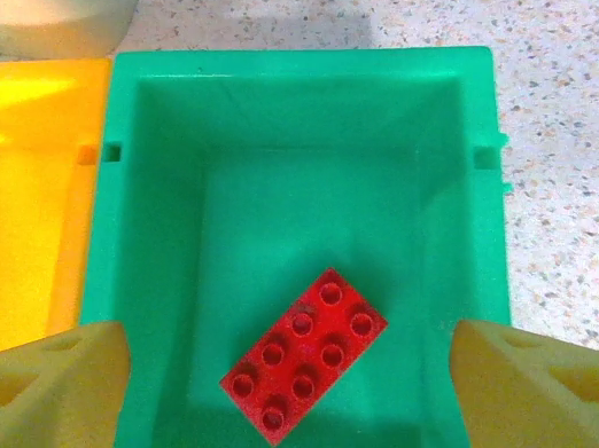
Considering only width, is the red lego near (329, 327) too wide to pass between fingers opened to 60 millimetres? no
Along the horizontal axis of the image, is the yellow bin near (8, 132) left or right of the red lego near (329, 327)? left
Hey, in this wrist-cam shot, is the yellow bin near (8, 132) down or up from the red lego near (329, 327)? up
